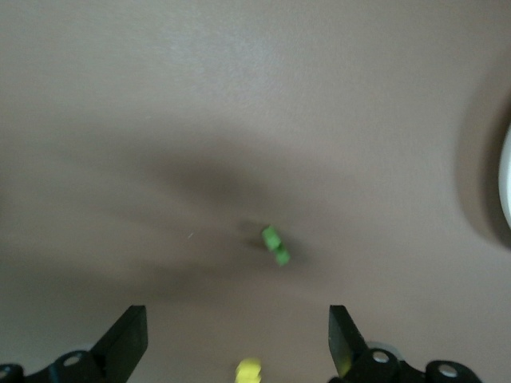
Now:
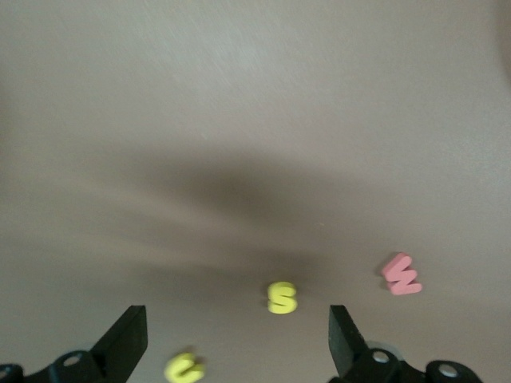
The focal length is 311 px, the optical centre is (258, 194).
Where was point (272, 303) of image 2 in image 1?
[237, 379]
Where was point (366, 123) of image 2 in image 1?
[337, 234]
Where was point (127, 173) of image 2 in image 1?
[112, 263]
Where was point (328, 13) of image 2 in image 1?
[314, 141]
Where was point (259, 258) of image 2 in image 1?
[230, 341]
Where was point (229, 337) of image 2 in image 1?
out of view
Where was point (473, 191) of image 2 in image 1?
[422, 293]
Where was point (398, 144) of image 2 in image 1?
[362, 253]
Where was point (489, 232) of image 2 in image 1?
[432, 326]
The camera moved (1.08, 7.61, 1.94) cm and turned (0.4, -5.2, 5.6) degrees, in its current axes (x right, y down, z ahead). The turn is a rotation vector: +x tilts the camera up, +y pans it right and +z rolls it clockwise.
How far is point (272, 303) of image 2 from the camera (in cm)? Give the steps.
Same point in image 1: (237, 379)
Lens distortion: small
Without the rotation = (237, 379) rotated by (-0.4, 5.2, -5.6) degrees = (284, 382)
Parallax in y = 382 − 303 = 79 px
Pixels from centre = 382 − 194 = 188 px
Depth = (focal length × move down − pixels from centre × move ahead) / parallax = (311 × 7.61 − 188 × 1.94) / 79 = (2366.71 − 364.72) / 79 = 2001.99 / 79 = 25.3 cm
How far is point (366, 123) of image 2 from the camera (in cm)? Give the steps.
Same point in image 1: (337, 234)
Lens distortion: small
Without the rotation = (337, 234) rotated by (-0.4, 5.2, -5.6) degrees = (372, 228)
Parallax in y = 228 − 123 = 105 px
Pixels from centre = 228 − 194 = 34 px
Depth = (focal length × move down − pixels from centre × move ahead) / parallax = (311 × 7.61 − 34 × 1.94) / 105 = (2366.71 − 65.96) / 105 = 2300.75 / 105 = 21.9 cm
